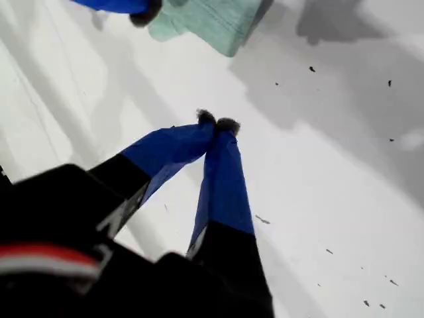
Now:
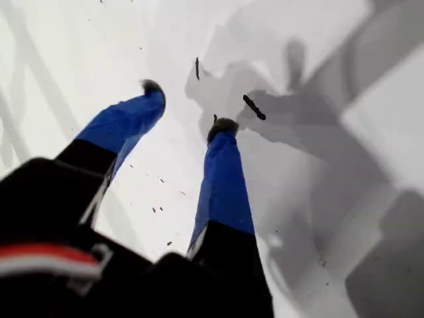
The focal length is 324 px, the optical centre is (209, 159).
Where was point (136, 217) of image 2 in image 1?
[326, 302]
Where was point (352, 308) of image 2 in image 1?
out of view
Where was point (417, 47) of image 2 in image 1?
out of view
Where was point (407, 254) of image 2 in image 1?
out of view
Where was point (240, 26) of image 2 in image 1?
out of view
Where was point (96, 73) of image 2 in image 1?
[285, 153]
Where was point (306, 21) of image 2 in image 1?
out of view
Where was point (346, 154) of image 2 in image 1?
out of view
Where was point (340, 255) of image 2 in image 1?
out of view
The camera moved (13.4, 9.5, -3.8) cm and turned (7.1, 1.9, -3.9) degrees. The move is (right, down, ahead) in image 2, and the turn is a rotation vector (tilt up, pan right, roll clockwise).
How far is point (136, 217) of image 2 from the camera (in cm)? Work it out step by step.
Match in image 1: (326, 302)
Lens distortion: small
Without the rotation = (326, 302) rotated by (-7.1, -1.9, 3.9) degrees = (309, 359)
Shift in x = 309 - 136 = 173 px
Pixels from centre = 309 - 209 = 100 px
Depth = (focal length * move right - pixels from centre * move ahead) / shift = (324 * 13.4 - 100 * (-3.8)) / 173 = (4341.6 - (-380)) / 173 = 4721.6 / 173 = 27.3 cm
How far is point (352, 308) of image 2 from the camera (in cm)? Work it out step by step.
Match in image 1: out of view, so can't triangulate
Depth: about 16.4 cm
